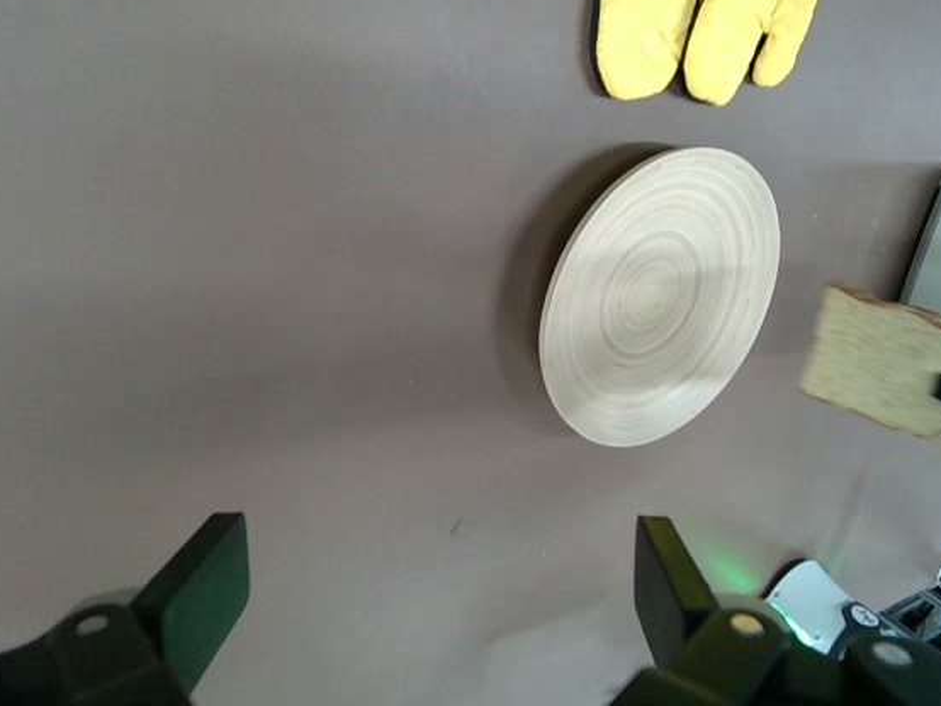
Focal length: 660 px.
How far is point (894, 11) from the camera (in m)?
0.71
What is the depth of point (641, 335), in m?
0.65
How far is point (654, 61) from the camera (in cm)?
54.4
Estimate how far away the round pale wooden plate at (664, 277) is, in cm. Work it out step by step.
Real span ≈ 29.5 cm
Edges: (587, 438), (730, 152)
Span in pixels = √((730 - 587)² + (438 - 152)²) = 320 px
Depth = focal length · real span / span in pixels = 660 · 29.5 / 320 = 60.8 cm
